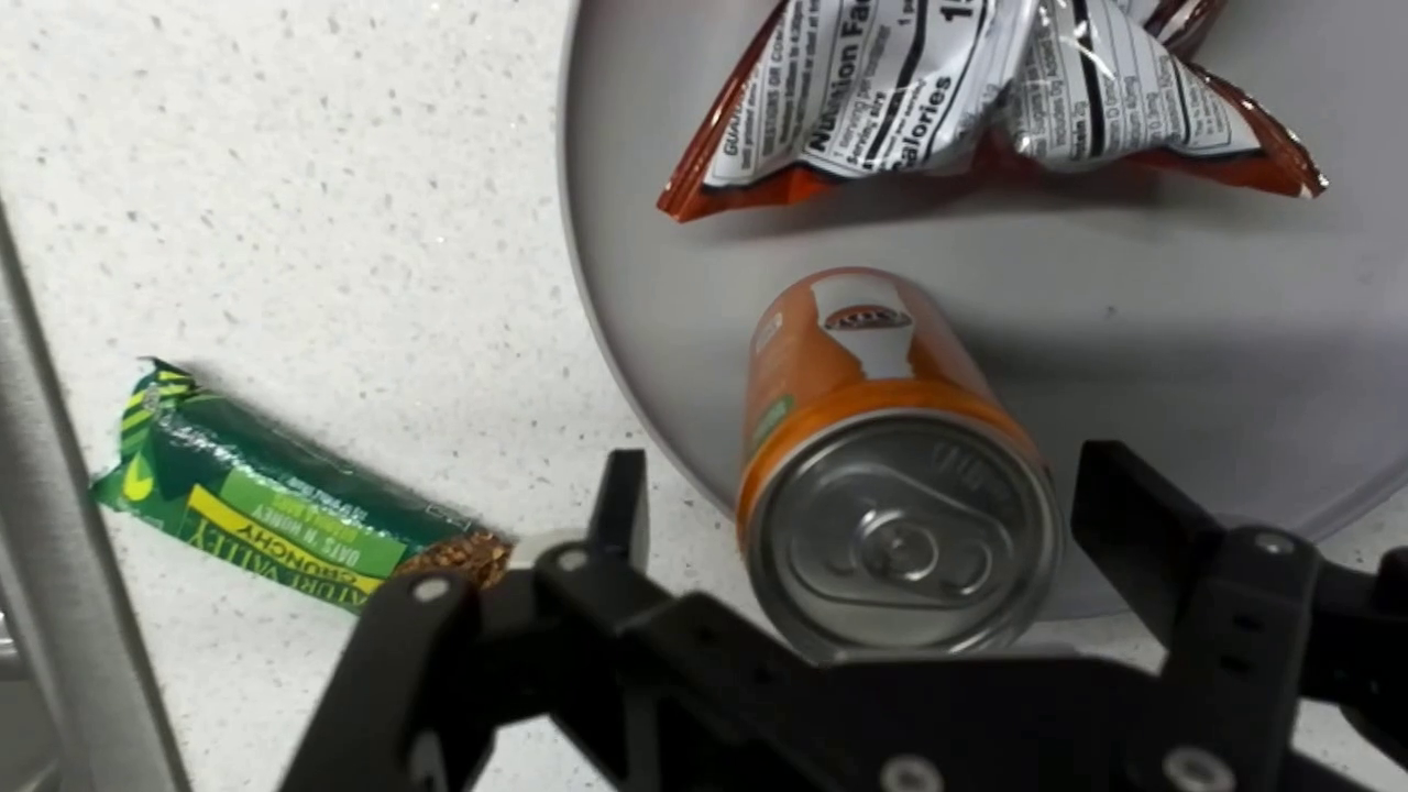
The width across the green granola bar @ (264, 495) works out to 4.2 centimetres.
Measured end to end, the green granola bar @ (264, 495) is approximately 9.5 centimetres.
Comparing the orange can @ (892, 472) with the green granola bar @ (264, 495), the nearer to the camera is the orange can.
